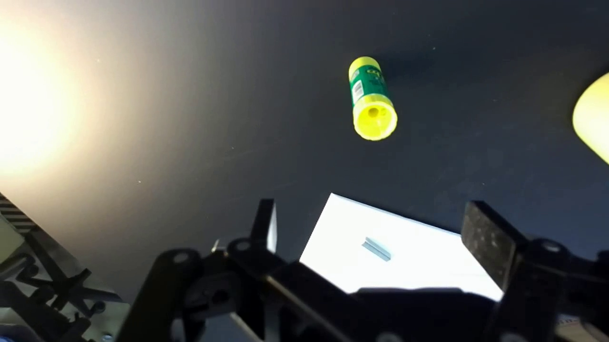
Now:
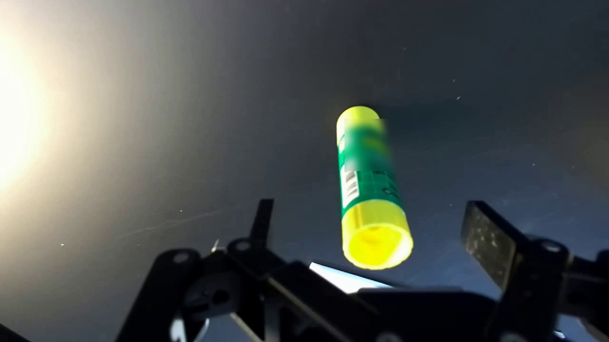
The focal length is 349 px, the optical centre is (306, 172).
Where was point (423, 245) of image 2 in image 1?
[417, 175]
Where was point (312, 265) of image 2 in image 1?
[330, 196]
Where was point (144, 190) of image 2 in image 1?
[205, 131]
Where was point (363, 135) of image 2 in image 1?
[366, 69]
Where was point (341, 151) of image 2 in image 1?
[351, 81]
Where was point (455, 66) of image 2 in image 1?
[429, 25]
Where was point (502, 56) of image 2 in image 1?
[462, 16]
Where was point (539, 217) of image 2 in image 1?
[505, 146]
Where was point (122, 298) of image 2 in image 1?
[177, 233]
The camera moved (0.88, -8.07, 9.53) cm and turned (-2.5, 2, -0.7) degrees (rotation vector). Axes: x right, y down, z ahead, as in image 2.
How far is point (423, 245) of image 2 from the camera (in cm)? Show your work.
In image 1: (417, 175)
Lens distortion: small
Without the rotation = (417, 175) rotated by (2.5, -2, 0.7) degrees = (404, 161)
Parallax in y = 161 - 245 = -84 px
Pixels from centre = 161 - 172 = -11 px
Depth = (focal length * move down - pixels from centre * move ahead) / parallax = (349 * (-8.07) - (-11) * 9.53) / (-84) = (-2816.43 - (-104.83)) / (-84) = -2711.6 / (-84) = 32.3 cm
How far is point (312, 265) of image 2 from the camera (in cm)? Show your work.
In image 1: (330, 196)
Lens distortion: small
Without the rotation = (330, 196) rotated by (2.5, -2, 0.7) degrees = (318, 181)
Parallax in y = 181 - 265 = -84 px
Pixels from centre = 181 - 172 = 9 px
Depth = (focal length * move down - pixels from centre * move ahead) / parallax = (349 * (-8.07) - 9 * 9.53) / (-84) = (-2816.43 - 85.77) / (-84) = -2902.2 / (-84) = 34.5 cm
